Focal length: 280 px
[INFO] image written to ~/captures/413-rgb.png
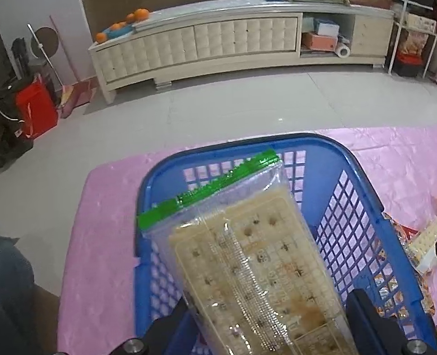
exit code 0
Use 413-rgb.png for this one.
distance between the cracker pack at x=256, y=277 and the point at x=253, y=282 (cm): 0.2
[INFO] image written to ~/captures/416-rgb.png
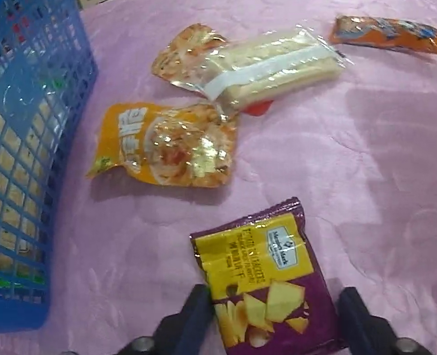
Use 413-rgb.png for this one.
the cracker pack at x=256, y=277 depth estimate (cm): 10.1
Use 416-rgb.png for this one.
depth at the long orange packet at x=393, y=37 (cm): 16.4
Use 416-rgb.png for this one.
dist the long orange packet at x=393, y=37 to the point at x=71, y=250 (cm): 26.8
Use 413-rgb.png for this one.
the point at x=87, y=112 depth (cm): 148.7
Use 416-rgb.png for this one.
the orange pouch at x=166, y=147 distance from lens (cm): 15.2
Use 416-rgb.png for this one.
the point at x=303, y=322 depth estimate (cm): 10.0
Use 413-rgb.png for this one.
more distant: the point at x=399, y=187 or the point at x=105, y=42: point at x=105, y=42
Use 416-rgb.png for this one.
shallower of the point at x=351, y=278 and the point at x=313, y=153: point at x=351, y=278
